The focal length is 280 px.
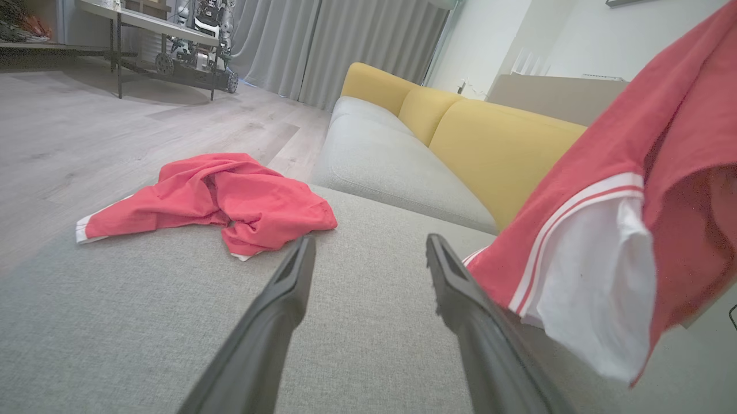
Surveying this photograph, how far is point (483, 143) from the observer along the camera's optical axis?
1086 millimetres

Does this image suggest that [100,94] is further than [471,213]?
Yes

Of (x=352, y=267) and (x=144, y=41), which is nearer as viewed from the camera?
(x=352, y=267)

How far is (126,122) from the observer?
1.270 metres

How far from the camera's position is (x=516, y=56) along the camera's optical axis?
1708mm

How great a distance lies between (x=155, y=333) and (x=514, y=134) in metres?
1.033

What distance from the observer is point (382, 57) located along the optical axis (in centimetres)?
304.3

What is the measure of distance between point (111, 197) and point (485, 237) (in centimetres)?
106.3

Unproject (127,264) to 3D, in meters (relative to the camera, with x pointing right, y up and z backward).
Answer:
(-0.218, -0.061, -0.250)

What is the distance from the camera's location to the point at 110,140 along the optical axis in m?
1.105

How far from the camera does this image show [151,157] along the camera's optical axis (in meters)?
1.098

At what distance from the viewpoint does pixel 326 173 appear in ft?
2.460

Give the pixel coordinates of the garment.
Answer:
(633,173)

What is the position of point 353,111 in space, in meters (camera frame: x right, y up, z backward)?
(-0.072, 0.501, -1.634)

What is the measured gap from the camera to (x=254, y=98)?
8.215 feet

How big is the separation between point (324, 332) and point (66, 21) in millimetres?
2277

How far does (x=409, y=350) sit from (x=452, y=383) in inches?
1.80

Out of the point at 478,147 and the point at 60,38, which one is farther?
the point at 60,38
